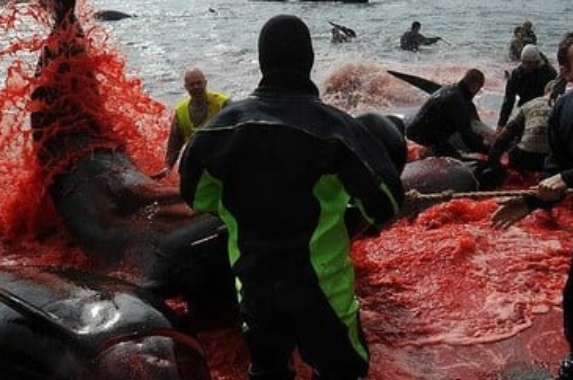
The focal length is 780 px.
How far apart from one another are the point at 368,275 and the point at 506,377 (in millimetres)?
2154

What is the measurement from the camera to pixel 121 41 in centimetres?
3916

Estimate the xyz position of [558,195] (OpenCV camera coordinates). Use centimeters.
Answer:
(146, 3, 417)

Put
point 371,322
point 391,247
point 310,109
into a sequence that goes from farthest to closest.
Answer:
point 391,247 → point 371,322 → point 310,109

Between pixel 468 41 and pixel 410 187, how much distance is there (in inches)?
1000

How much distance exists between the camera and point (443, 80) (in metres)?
22.3

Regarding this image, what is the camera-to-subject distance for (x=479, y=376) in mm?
5372

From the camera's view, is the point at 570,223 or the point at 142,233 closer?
the point at 142,233

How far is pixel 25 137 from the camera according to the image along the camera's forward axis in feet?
28.8

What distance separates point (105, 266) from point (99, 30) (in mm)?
3854

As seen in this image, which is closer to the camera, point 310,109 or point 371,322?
point 310,109

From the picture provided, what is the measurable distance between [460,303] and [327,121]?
3552 millimetres

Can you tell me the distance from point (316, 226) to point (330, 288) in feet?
0.97

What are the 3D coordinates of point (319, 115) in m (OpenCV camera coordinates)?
(0.15, -0.34, 3.57)

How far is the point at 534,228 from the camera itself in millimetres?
8398

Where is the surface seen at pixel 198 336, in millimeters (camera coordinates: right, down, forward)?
(-703, 1175, 6194)

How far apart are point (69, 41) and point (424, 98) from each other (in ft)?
41.4

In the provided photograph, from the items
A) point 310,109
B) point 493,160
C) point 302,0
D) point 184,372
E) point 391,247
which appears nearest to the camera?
point 310,109

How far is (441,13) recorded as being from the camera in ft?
161

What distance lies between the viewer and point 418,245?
796 centimetres

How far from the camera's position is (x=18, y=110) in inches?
370

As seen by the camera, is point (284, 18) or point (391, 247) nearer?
point (284, 18)

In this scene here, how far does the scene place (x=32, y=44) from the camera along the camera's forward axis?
347 inches
